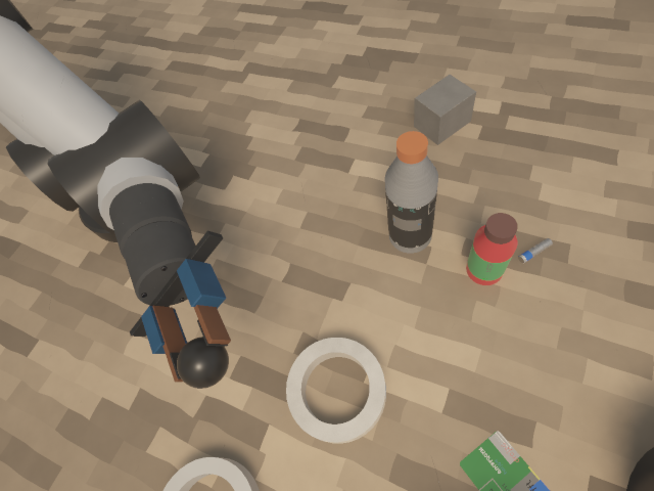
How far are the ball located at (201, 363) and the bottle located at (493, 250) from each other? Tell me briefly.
It comes to 0.307 m.
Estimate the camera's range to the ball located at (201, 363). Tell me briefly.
0.311 m or so.
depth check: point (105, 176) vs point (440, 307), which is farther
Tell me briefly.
That would be point (440, 307).
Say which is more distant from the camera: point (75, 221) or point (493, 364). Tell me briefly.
Point (75, 221) is further away.
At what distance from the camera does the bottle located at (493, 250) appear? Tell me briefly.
It's roughly 0.435 m from the lens.
